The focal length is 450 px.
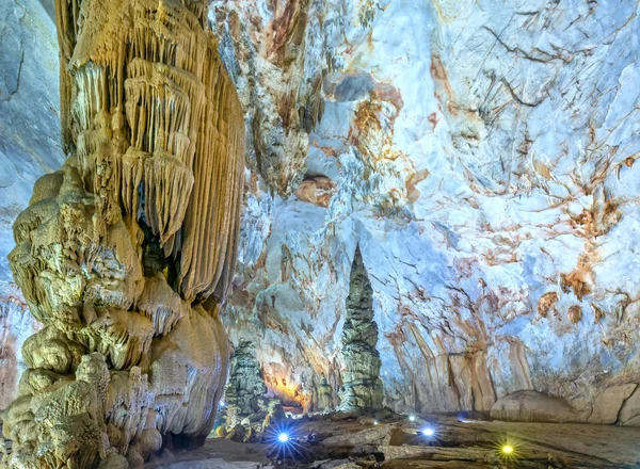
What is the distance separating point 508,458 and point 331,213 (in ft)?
28.0

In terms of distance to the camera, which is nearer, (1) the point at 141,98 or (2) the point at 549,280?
(1) the point at 141,98

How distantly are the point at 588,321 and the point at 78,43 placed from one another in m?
9.26

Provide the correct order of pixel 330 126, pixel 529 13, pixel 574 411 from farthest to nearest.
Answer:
pixel 330 126, pixel 574 411, pixel 529 13

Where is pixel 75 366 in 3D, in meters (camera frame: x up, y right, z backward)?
(-1.23, -2.29, -4.25)

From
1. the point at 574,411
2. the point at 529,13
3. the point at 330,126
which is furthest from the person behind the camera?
the point at 330,126

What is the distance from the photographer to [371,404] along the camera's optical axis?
10.2 metres

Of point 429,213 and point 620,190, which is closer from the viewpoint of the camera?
point 620,190

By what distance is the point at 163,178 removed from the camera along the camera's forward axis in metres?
5.09

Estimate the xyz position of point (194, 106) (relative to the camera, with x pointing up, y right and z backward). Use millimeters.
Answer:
(1552, -1514, -5484)

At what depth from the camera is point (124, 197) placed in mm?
4961

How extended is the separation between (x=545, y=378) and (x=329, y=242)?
21.7 ft

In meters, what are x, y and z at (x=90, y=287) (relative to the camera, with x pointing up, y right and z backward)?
(-0.51, -2.23, -4.41)

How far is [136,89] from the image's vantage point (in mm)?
5047

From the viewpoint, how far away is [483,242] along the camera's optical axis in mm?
9539

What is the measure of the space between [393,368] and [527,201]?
698 centimetres

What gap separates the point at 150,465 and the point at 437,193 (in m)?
7.22

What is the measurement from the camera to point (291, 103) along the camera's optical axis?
9305 millimetres

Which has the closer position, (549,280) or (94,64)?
(94,64)

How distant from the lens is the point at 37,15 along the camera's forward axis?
643 centimetres

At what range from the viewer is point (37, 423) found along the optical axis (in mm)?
3740

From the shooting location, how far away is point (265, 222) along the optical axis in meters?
12.5

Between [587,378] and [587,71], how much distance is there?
5595mm
